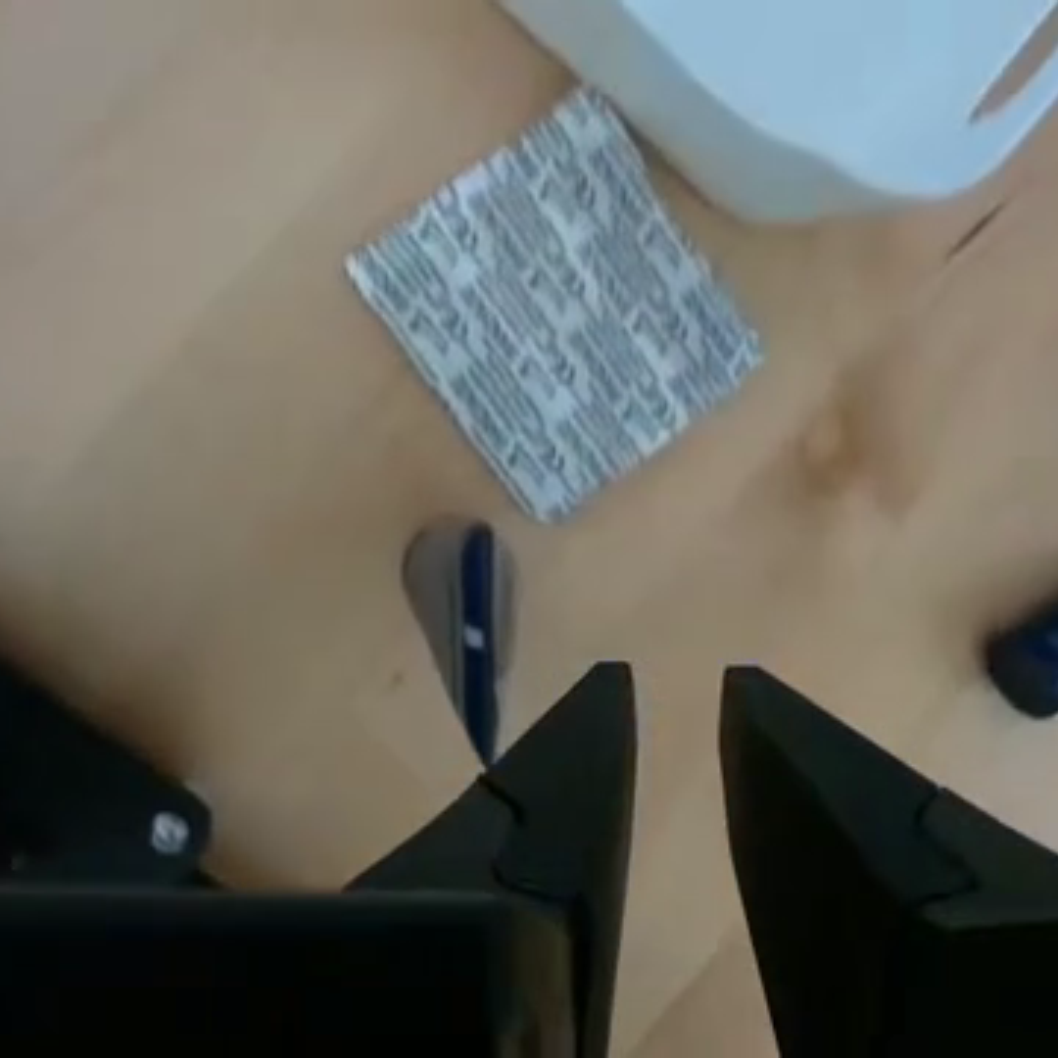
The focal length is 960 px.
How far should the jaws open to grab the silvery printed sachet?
roughly 80 mm

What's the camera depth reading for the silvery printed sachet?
It's 259 mm away.

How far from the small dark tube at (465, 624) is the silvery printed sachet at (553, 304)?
About 91 mm apart.

